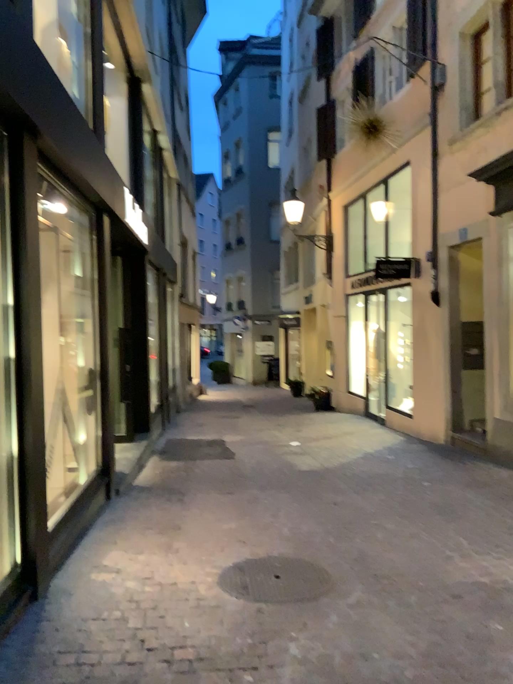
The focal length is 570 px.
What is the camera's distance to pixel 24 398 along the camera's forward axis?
3.00 metres

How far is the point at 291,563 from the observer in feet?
11.4

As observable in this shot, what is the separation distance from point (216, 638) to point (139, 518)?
1.92 m

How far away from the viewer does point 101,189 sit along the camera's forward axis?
13.2ft

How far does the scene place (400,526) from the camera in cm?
425

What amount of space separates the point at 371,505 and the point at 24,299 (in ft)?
10.5

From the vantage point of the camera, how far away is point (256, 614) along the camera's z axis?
2.86 m

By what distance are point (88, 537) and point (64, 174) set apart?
2.50m

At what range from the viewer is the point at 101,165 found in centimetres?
396

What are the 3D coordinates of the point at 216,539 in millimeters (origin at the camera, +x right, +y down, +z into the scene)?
(-277, 1460, 4043)

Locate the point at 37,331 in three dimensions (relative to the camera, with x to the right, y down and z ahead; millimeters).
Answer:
(-1175, -17, 3062)

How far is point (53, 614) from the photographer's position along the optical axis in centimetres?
285

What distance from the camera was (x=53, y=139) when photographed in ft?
10.7

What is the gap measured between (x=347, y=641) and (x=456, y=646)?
0.48 m

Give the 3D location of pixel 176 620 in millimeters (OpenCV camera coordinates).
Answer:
(-393, 1419, 2826)

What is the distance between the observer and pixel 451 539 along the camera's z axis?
3967 mm

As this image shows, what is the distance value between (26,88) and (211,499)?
3.48 meters
